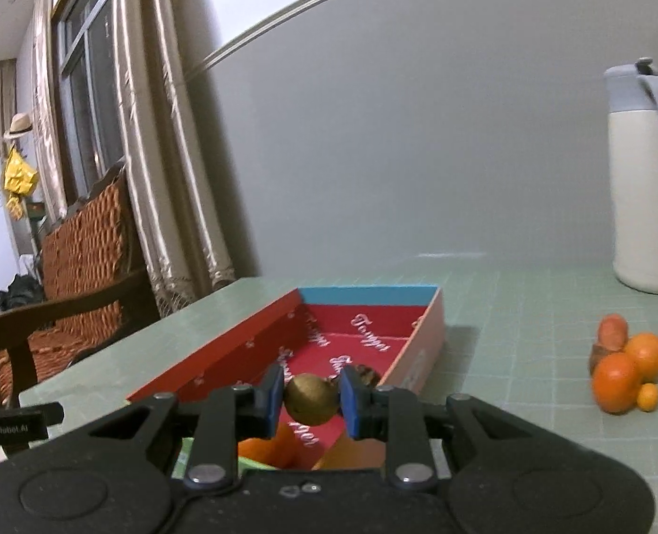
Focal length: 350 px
Measured from the camera, the closer of the spot at (46, 203) and the spot at (505, 185) is the spot at (505, 185).
Looking through the camera, the spot at (518, 366) is about 25.4 cm away.
Of the spot at (482, 95) and the spot at (524, 413), the one with the larger depth is the spot at (482, 95).
Taking depth into account, the spot at (518, 366) and the spot at (11, 246) are 315.2 cm apart.
Relative to the camera, the spot at (11, 246) sits at a depth of 192.8 cm.
The spot at (505, 92) has a depth from the camera of 42.5 cm.
The 3D distance between the spot at (482, 95) and the spot at (505, 185) comes to 14.0 cm.
In the real scene, the spot at (46, 203) and the spot at (505, 92) are separated by 234.4 cm, point to point.
